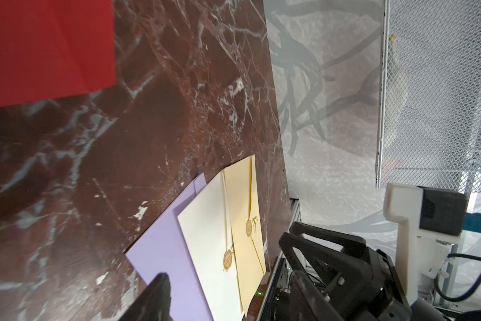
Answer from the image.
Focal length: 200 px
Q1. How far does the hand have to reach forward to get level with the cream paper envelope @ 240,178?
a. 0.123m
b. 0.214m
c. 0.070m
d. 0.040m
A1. b

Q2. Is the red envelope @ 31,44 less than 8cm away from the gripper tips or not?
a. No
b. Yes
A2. a

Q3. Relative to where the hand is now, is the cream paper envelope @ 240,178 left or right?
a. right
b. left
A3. a

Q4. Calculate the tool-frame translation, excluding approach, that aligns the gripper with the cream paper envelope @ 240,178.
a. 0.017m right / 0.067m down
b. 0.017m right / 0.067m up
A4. a

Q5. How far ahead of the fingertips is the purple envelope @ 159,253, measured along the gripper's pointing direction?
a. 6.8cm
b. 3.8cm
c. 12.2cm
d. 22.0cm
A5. a

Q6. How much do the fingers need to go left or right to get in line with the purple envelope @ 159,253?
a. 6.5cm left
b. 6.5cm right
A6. a

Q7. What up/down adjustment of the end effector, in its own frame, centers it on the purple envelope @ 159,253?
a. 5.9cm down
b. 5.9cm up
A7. a

